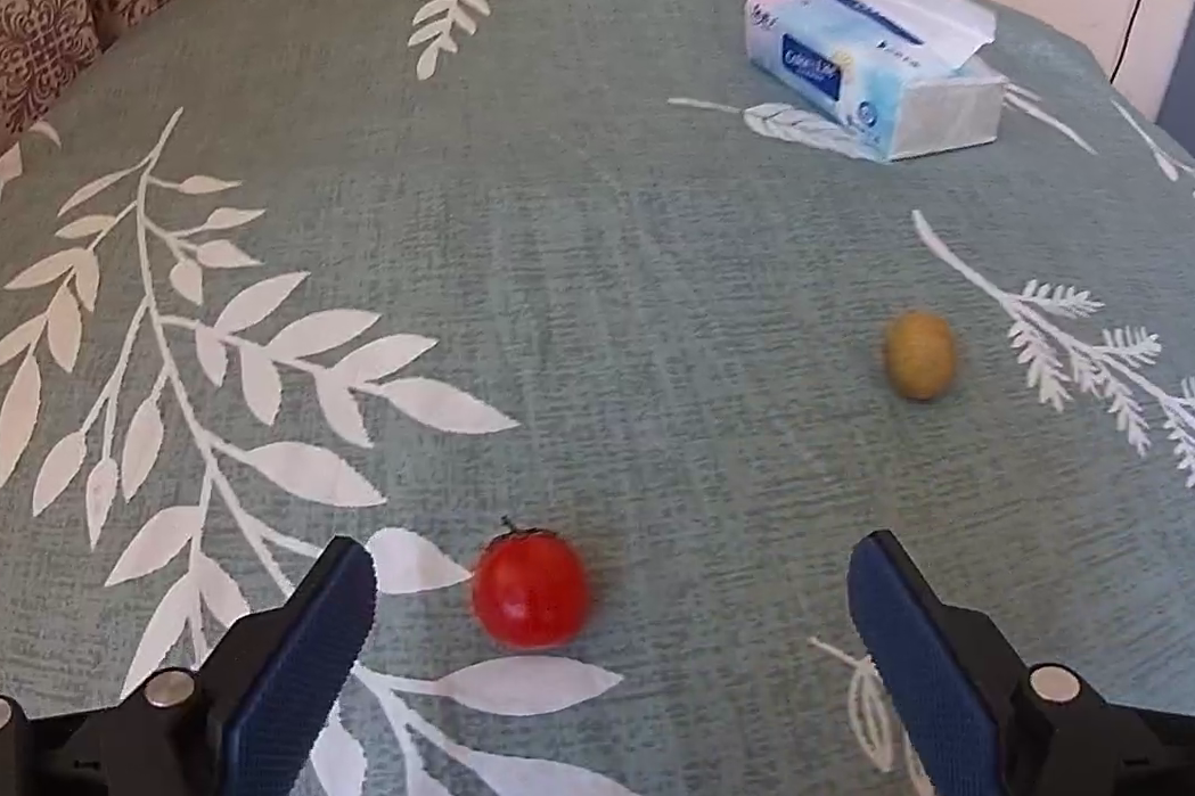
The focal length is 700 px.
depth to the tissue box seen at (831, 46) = 310 millimetres
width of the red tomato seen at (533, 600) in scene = 26 millimetres
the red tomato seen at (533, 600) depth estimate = 144 millimetres
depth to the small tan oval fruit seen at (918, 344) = 203 millimetres
